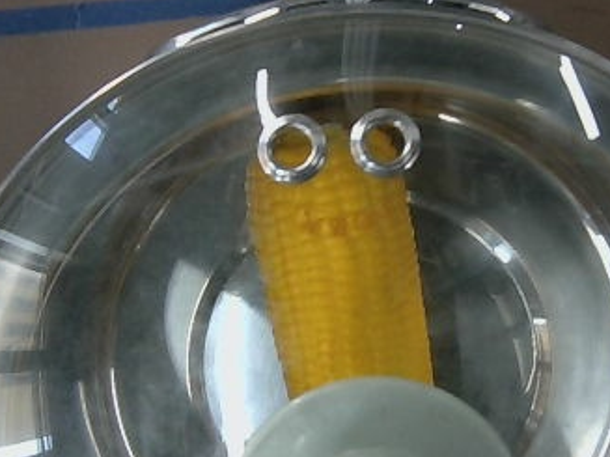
<question>Point [502, 81] further away than point [383, 291]? Reply YES or NO.</question>
<answer>NO</answer>
<question>What's the camera depth reading for point [277, 446]? Report lengths in cm. A rough figure will do.</question>
<answer>19 cm</answer>
<question>Along the viewing direction, how far away is point [338, 101]? Report lengths in cm. A rough figure will do.</question>
<answer>24 cm</answer>
<question>I'd like to know the distance between point [338, 101] and point [277, 446]. Report lengths in cm. A rough figure will do.</question>
<answer>10 cm</answer>
<question>Checking: how far is point [383, 291] from point [34, 364]? Report lengths in cm. A rough figure will do.</question>
<answer>10 cm</answer>
